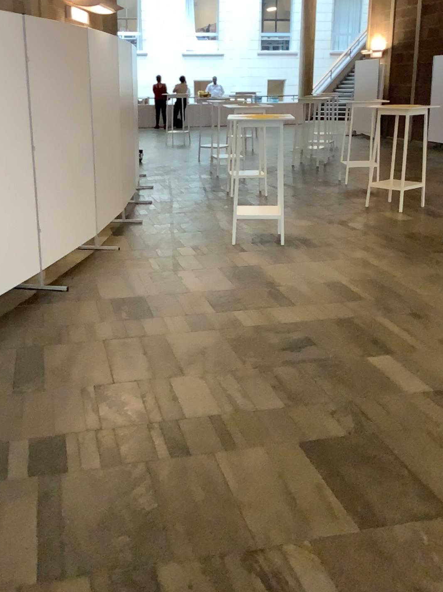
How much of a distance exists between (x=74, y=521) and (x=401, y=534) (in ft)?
3.74

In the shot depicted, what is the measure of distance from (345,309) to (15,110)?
2604 mm

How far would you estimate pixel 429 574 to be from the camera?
217 cm

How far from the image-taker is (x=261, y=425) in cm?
305

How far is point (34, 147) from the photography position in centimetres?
466

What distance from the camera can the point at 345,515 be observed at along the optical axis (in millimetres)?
2439

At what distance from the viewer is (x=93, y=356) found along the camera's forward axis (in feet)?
12.3

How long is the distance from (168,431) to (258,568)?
92 centimetres

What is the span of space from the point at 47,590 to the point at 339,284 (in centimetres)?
342

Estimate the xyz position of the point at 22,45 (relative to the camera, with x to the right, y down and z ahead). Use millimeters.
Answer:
(-1350, -1696, 4344)

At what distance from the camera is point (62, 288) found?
16.3 ft

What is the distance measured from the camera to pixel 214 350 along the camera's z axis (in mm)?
3858

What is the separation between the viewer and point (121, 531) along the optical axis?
2335 mm

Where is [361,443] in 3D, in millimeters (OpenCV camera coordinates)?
(596, 630, 2895)

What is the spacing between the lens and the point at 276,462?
276cm

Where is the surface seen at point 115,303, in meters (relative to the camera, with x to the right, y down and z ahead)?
(-0.75, 0.05, 4.63)

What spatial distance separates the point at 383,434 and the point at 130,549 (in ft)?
4.14
